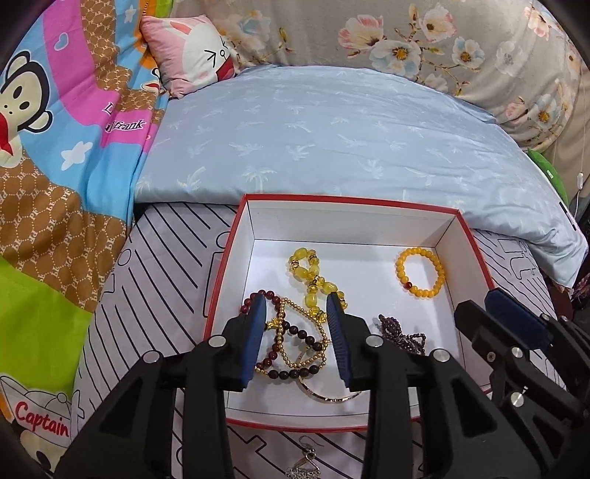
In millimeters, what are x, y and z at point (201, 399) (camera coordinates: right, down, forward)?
(-26, 45, 48)

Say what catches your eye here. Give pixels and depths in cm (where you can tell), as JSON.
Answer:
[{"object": "pink rabbit cushion", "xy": [192, 55]}, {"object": "red-rimmed white box", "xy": [353, 200], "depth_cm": 20.6}, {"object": "orange bracelet", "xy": [420, 272]}, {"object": "silver earring", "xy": [304, 466]}, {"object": "thin bangle", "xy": [332, 396]}, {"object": "yellow bead bracelet", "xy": [309, 275]}]

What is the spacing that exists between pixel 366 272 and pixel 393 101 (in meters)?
0.597

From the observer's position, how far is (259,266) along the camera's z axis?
229 millimetres

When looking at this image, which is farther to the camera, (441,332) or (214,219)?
(214,219)

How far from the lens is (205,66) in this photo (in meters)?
0.550

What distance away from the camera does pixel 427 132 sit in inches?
16.19

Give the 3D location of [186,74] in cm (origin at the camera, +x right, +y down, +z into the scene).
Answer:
(-34.1, -51.7, 51.4)

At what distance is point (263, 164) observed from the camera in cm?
28.4

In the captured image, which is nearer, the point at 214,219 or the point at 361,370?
the point at 361,370

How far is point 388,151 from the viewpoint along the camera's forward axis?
32.7 centimetres

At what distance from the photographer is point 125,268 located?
0.715 ft

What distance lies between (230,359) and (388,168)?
0.307 m

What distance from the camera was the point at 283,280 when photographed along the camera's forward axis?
0.219 meters

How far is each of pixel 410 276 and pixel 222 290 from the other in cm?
19.1

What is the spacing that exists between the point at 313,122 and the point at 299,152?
12.1 cm

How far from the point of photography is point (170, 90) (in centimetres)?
51.6

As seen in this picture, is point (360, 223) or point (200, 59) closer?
point (360, 223)
